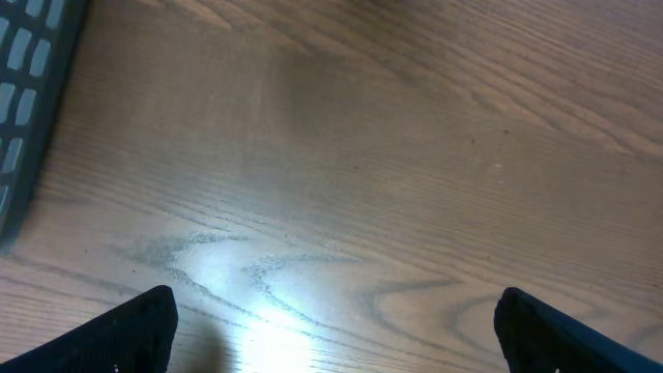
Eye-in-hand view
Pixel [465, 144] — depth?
34.6 centimeters
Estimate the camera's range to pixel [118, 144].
29.7 centimeters
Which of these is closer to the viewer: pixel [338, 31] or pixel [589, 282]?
Pixel [338, 31]
